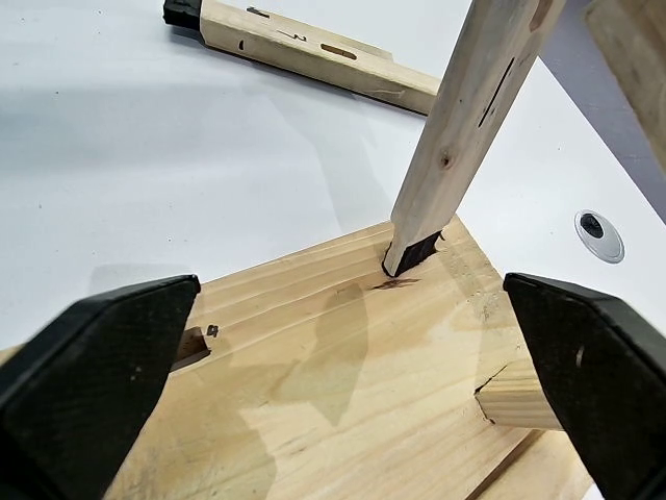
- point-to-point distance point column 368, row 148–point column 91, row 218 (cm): 19.0
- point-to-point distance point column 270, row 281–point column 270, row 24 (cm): 22.5
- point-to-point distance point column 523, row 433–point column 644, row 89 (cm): 15.5
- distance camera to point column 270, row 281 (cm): 15.4
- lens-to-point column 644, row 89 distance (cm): 8.5
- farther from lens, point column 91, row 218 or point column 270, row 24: point column 270, row 24
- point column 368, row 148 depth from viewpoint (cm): 25.6
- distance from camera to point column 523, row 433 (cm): 16.2
